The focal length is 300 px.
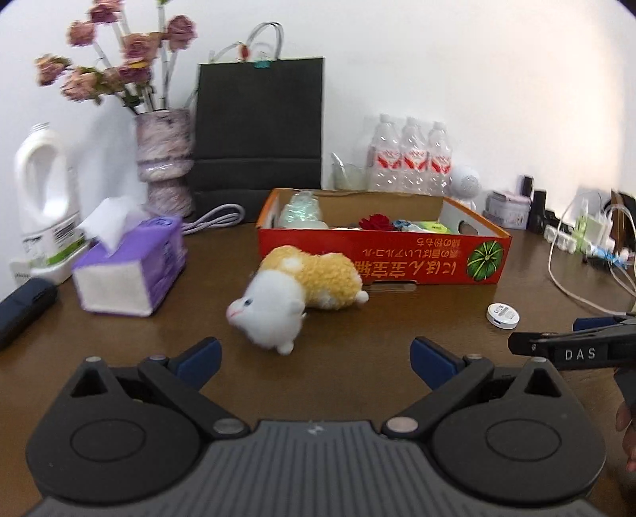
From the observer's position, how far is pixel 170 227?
0.329 m

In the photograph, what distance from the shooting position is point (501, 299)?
32.5 centimetres

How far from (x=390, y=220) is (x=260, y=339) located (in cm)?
39.3

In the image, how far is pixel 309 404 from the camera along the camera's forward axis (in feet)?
0.643

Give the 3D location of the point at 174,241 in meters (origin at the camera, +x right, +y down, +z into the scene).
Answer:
(-0.177, -0.031, 0.338)

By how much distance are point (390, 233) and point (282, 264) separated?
125 millimetres

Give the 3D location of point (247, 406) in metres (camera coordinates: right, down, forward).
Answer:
(-0.050, 0.099, 0.191)

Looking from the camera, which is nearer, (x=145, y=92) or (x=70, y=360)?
(x=70, y=360)

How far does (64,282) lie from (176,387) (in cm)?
41.6

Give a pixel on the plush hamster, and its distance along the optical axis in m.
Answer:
[298,292], 0.256 m

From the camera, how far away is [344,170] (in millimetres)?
627

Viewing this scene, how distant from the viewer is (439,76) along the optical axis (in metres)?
0.548

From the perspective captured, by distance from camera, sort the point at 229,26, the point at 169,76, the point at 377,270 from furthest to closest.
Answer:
the point at 229,26
the point at 169,76
the point at 377,270

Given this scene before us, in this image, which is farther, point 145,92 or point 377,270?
point 145,92

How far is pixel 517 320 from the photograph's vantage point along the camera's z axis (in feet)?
0.886

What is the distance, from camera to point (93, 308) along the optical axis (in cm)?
26.5

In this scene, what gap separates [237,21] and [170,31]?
20.7 cm

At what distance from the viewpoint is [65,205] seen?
318 mm
